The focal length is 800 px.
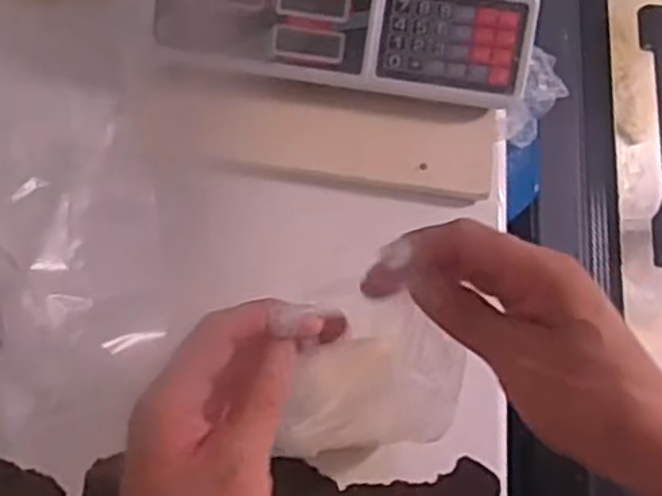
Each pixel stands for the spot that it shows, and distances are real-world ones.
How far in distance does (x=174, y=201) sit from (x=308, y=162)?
0.119 meters

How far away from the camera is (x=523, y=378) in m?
0.381

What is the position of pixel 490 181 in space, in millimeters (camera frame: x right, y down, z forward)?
(138, -60, 695)

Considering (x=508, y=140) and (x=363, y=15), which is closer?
(x=363, y=15)

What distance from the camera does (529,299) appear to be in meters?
0.383

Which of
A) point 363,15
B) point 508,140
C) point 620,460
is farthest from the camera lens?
point 508,140

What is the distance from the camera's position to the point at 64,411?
64.4cm

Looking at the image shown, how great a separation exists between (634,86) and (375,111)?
1.453 feet

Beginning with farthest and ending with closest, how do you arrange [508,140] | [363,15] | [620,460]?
[508,140] > [363,15] > [620,460]

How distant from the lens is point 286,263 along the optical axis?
27.28 inches

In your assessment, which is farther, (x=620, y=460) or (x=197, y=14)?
(x=197, y=14)

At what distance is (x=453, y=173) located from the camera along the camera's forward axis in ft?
2.272

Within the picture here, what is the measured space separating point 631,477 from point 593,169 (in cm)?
45.1

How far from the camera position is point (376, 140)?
69.3 centimetres

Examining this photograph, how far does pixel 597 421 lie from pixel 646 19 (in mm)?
579

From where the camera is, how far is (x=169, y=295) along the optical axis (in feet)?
2.203

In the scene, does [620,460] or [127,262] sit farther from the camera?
[127,262]

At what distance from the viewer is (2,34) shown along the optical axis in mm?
722

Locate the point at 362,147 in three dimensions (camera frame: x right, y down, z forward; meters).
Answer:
(0.027, -0.089, 0.692)

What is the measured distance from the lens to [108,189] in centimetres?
66.6

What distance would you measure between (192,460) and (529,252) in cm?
18.1

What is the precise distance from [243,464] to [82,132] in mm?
418

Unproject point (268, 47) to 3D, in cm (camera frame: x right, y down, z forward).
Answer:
(-5.3, -17.0, 65.7)
